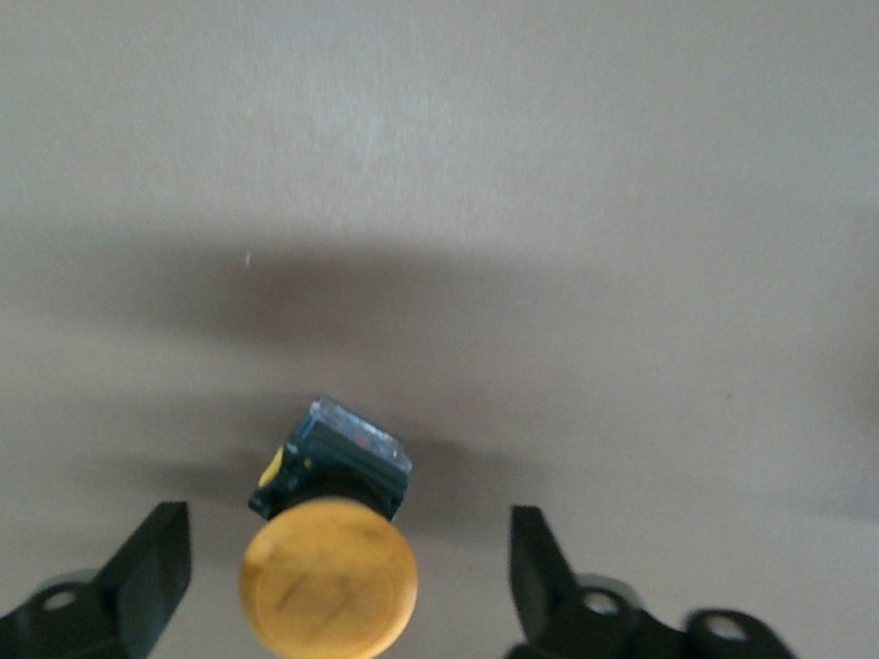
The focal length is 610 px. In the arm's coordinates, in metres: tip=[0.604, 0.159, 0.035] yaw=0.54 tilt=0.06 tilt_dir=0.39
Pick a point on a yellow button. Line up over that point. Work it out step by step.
Yellow button: at (327, 580)
Spot straight below the gripper: (356, 526)
Offset right in the image ≈ -0.006 m
Offset up in the image ≈ 0.008 m (measured parallel to the ground, though from here the point appears below the landing spot)
Image right, in the arm's axes = (cos(yaw), sin(yaw)) = (cos(0.54), sin(0.54)) = (0.858, 0.514)
Image up, in the arm's axes = (-sin(yaw), cos(yaw)) = (-0.514, 0.858)
Move = offset right × image right + offset up × image up = -0.006 × (0.858, 0.514) + 0.008 × (-0.514, 0.858) = (-0.009, 0.004) m
New position = tip + move = (0.604, 0.159) + (-0.009, 0.004) = (0.595, 0.163) m
Distance to move = √((-0.009)² + 0.004²) = 0.010 m
Lined up to begin with (within 0.02 m)? 0.010 < 0.02, so yes
